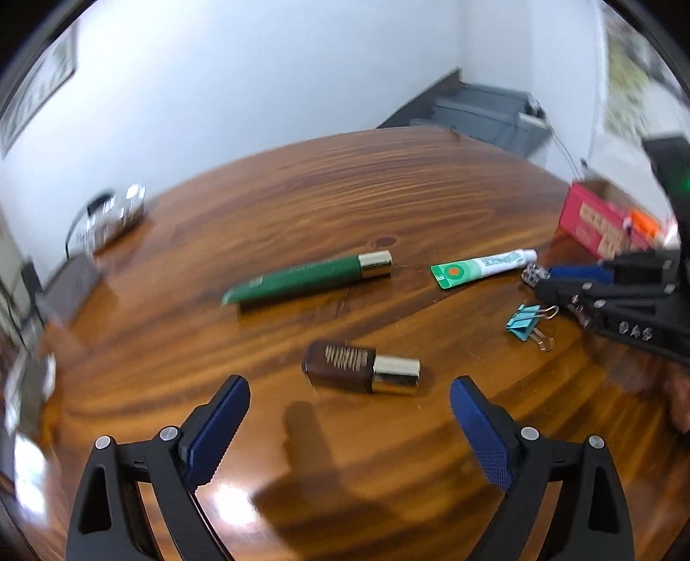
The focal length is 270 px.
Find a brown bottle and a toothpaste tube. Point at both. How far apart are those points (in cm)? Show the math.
Brown bottle: at (339, 365), depth ≈ 13.0 cm
Toothpaste tube: at (453, 273), depth ≈ 18.6 cm
Gap in the image plane ≈ 9.8 cm
Depth gap = 18.6 - 13.0 = 5.6 cm
Total distance = √(gap in the image plane² + depth gap²) = √(9.8² + 5.6²) = 11.3 cm
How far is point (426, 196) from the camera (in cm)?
28.8
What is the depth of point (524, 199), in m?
0.283
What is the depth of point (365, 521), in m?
0.091
